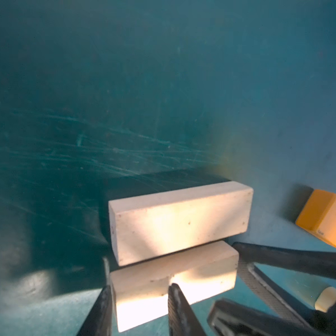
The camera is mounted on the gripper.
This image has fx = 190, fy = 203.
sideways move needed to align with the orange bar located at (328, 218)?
Right: 13.6 cm
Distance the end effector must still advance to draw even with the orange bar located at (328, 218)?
~4.6 cm
